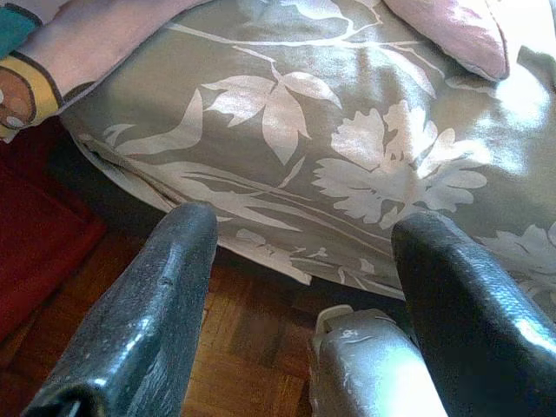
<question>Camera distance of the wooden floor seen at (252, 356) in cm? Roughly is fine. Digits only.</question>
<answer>55</answer>
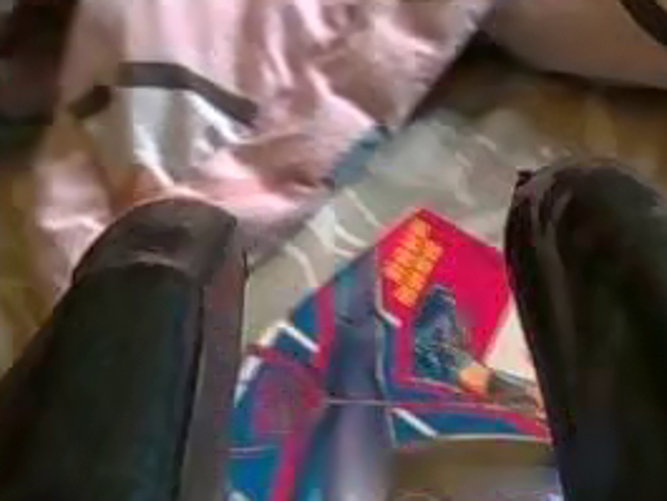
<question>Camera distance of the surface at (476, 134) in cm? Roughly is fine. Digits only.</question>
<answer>41</answer>
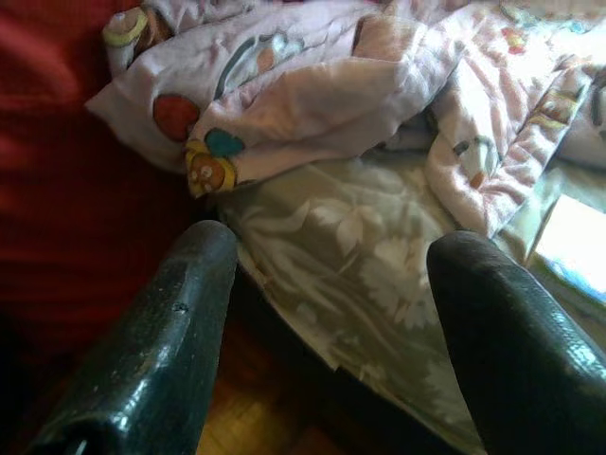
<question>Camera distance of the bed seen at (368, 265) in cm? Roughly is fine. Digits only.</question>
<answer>42</answer>
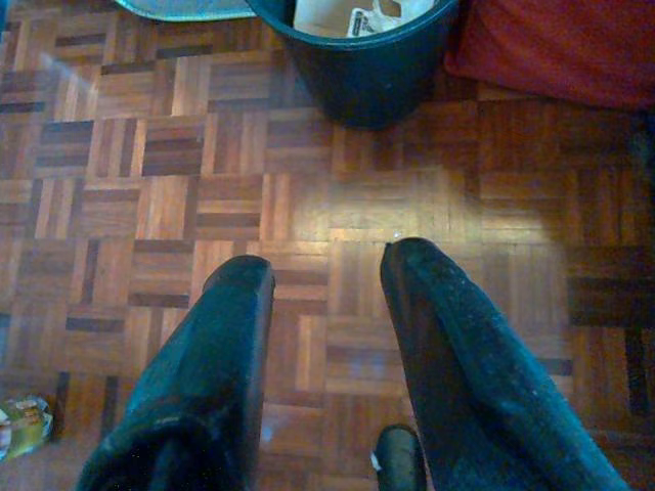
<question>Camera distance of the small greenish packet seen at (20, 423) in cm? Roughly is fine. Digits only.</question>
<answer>70</answer>
